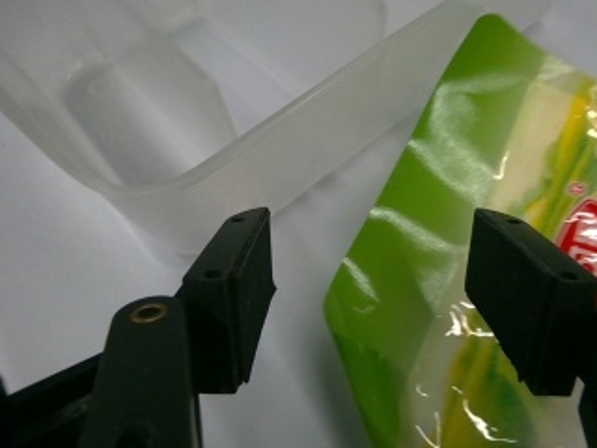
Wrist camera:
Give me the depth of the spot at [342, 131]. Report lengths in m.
0.135 m
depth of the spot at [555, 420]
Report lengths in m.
0.098 m
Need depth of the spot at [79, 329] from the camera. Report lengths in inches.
5.4 in
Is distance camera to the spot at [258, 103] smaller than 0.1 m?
No
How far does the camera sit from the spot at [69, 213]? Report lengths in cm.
15.9 cm
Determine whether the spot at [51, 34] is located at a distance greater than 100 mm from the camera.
Yes
